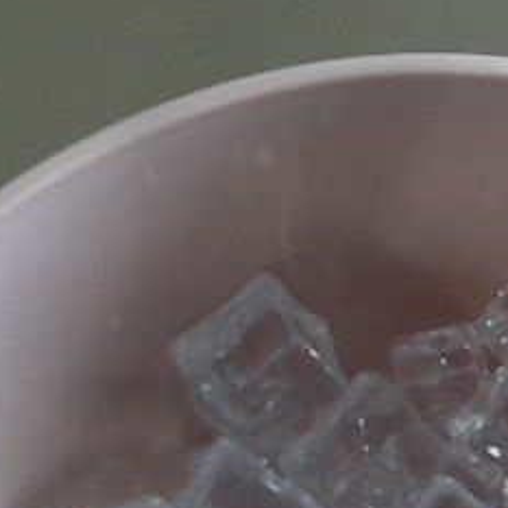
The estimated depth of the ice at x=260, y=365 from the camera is 190 mm.
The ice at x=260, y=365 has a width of 28 mm.
